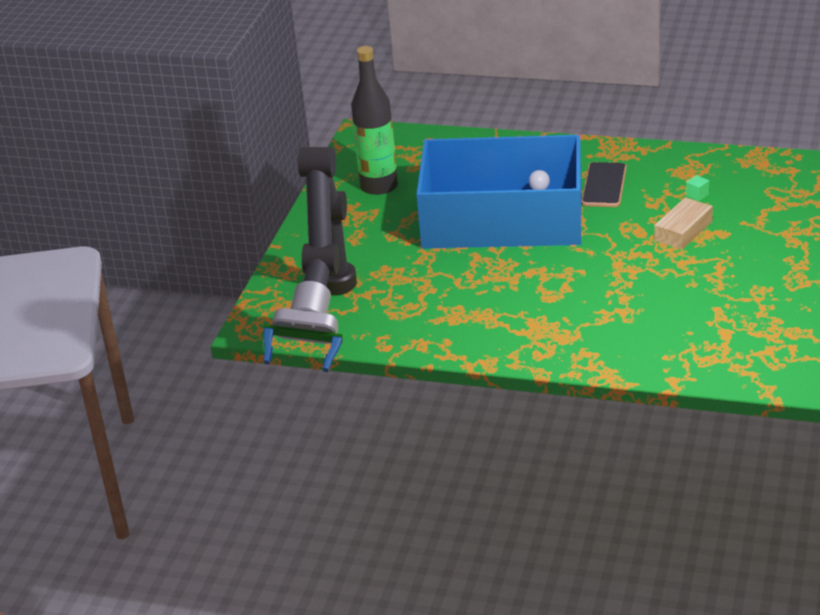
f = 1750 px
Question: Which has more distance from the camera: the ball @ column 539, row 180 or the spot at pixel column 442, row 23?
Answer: The more distant is the spot at pixel column 442, row 23.

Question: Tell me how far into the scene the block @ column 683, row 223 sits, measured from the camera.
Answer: That's 324 centimeters.

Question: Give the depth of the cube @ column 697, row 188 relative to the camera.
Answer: The cube @ column 697, row 188 sits about 334 centimeters away.

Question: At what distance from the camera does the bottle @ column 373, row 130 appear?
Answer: 338 centimeters.

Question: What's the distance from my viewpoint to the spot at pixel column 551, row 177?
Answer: Roughly 341 centimeters from the viewpoint.

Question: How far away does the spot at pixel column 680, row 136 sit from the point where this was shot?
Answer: Around 477 centimeters.

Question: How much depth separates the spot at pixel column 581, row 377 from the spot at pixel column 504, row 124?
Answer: 195 centimeters, approximately.

